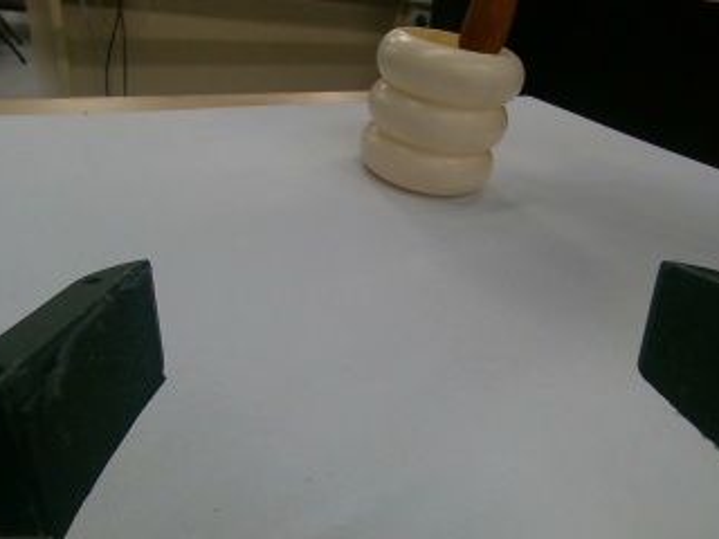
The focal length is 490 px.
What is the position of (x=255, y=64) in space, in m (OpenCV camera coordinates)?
(-0.337, -0.663, 1.561)

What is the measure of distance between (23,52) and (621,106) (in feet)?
10.20

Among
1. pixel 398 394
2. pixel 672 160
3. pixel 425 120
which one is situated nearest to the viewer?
pixel 398 394

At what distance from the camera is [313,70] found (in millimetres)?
1660

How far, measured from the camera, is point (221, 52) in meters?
1.50

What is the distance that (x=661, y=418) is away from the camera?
21.3 centimetres

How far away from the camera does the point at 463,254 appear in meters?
0.30

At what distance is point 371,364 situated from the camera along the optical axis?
0.21 m

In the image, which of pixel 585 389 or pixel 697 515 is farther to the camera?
pixel 585 389

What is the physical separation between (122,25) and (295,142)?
1253 mm

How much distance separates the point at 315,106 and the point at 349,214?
0.23m

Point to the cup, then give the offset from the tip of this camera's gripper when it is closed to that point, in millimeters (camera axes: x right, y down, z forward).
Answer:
(441, 111), offset (47, -107, 211)

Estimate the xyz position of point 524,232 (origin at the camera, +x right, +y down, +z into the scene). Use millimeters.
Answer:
(115, -26, 344)

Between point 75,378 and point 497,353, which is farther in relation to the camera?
point 497,353

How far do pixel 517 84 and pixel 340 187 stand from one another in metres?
0.14

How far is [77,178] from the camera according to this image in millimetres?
291

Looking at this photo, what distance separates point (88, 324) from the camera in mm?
69

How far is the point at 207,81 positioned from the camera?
1.53m

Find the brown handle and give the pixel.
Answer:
[488, 23]
